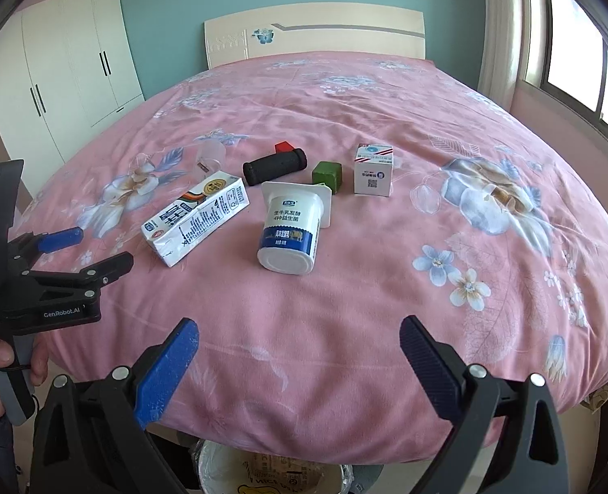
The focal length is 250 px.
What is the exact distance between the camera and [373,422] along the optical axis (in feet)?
0.474

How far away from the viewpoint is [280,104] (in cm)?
56.3

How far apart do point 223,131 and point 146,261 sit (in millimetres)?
333

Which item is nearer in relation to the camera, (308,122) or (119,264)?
(119,264)

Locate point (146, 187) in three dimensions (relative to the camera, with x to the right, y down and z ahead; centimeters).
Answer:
(-25.7, -9.8, 33.9)

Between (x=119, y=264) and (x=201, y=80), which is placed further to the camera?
(x=201, y=80)

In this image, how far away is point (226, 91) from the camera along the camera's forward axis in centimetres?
78.4

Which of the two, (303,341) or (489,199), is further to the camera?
(489,199)

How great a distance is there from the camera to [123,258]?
16.1 cm

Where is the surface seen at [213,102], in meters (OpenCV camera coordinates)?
(-0.297, -0.478, 0.681)

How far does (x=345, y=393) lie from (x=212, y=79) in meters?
1.541

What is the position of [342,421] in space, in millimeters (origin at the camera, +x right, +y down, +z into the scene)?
(29, 127, 148)

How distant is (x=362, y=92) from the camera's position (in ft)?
1.997

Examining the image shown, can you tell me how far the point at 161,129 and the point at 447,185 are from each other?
68.3 cm

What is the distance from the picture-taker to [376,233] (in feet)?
0.776

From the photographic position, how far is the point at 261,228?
254 millimetres

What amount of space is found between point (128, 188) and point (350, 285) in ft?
1.330

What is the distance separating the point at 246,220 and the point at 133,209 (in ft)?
0.629

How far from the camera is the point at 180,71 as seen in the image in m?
1.717

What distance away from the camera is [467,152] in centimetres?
33.9

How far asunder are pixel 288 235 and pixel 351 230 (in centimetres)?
8.1

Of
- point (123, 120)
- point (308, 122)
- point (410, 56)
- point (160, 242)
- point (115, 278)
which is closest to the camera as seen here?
point (115, 278)

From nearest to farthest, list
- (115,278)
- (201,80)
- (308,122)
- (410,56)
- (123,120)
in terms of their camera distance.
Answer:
1. (115,278)
2. (308,122)
3. (123,120)
4. (201,80)
5. (410,56)
